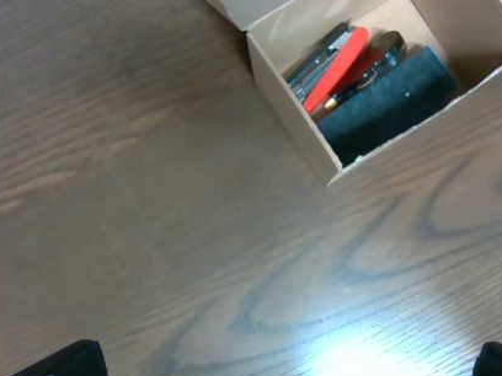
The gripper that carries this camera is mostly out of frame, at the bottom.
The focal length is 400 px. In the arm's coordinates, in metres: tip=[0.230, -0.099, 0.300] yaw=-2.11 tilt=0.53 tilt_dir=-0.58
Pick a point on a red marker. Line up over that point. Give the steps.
Red marker: pixel (352, 48)
Going straight down, the gripper lands at: (276, 277)
Offset right in the image ~ 0.072 m
Offset up in the image ~ 0.227 m
Image right, in the arm's axes = (cos(yaw), sin(yaw)) = (cos(-2.11), sin(-2.11)) = (-0.513, -0.858)
Image up, in the arm's axes = (-sin(yaw), cos(yaw)) = (0.858, -0.513)
Move = offset right * image right + offset up * image up = 0.072 * (-0.513, -0.858) + 0.227 * (0.858, -0.513) = (0.158, -0.178) m
Goal = tip + move = (0.230, -0.099) + (0.158, -0.178) = (0.388, -0.277) m
Length of the move = sqrt(0.158**2 + (-0.178)**2) = 0.238 m
Lined up before moving (within 0.02 m)? 0.238 >= 0.02, so no
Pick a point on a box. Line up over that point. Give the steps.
Box: pixel (470, 30)
Going straight down, the gripper lands at: (276, 277)
Offset right in the image ~ 0.176 m
Offset up in the image ~ 0.231 m
Image right, in the arm's axes = (cos(yaw), sin(yaw)) = (cos(-2.11), sin(-2.11)) = (-0.513, -0.858)
Image up, in the arm's axes = (-sin(yaw), cos(yaw)) = (0.858, -0.513)
Move = offset right * image right + offset up * image up = 0.176 * (-0.513, -0.858) + 0.231 * (0.858, -0.513) = (0.108, -0.270) m
Goal = tip + move = (0.230, -0.099) + (0.108, -0.270) = (0.338, -0.369) m
Length of the move = sqrt(0.108**2 + (-0.270)**2) = 0.291 m
Lined up before moving (within 0.02 m)? 0.291 >= 0.02, so no
